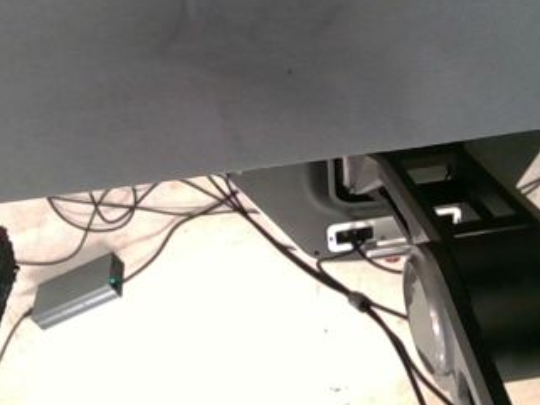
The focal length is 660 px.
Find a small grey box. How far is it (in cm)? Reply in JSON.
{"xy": [86, 286], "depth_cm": 141.5}
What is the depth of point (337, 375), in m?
1.765
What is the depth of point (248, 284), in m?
1.546
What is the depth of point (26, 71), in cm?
22.1
